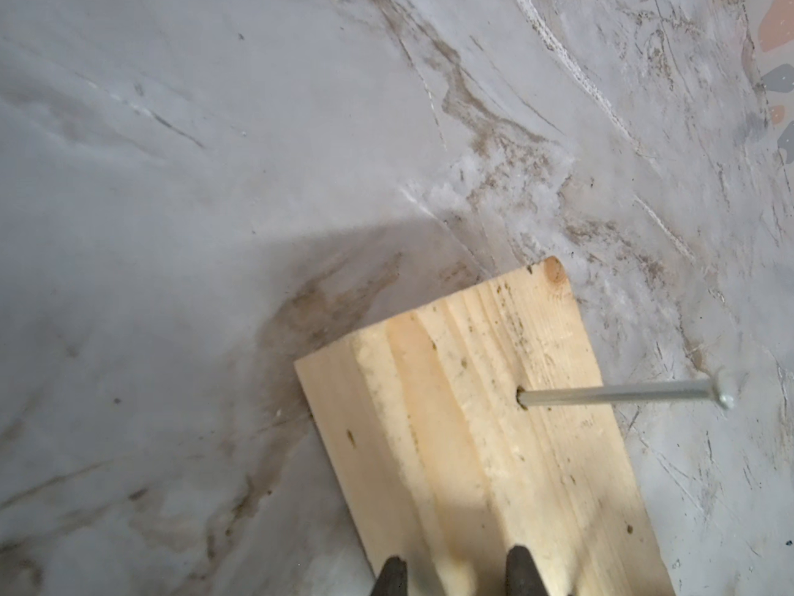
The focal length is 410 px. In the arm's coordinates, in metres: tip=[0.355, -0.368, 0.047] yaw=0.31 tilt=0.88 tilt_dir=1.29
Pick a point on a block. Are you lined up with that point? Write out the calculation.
Block: pixel (470, 444)
Going straight down, the gripper lands at: (440, 578)
Offset right in the image ≈ 0.003 m
Offset up in the image ≈ 0.027 m
Image right, in the arm's axes = (cos(yaw), sin(yaw)) = (cos(0.31), sin(0.31)) = (0.952, 0.305)
Image up, in the arm's axes = (-sin(yaw), cos(yaw)) = (-0.305, 0.952)
Move = offset right × image right + offset up × image up = 0.003 × (0.952, 0.305) + 0.027 × (-0.305, 0.952) = (-0.005, 0.027) m
Goal = tip + move = (0.355, -0.368) + (-0.005, 0.027) = (0.350, -0.341) m
Distance to move = √((-0.005)² + 0.027²) = 0.027 m
Lined up (within 0.02 m)? 0.027 ≥ 0.02, so no
